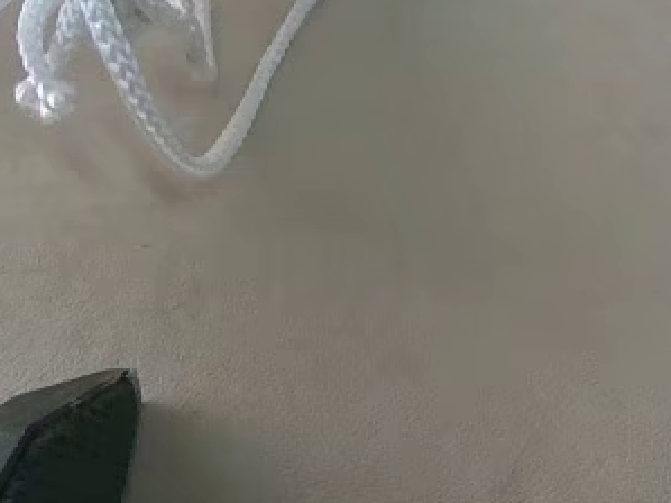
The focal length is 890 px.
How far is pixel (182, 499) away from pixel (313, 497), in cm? 1.4 cm
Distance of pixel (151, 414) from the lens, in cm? 10.1 cm
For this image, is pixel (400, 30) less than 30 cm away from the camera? yes
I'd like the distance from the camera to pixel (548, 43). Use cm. 14.3 cm
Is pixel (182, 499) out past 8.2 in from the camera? no
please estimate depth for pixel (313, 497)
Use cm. 9.7 cm
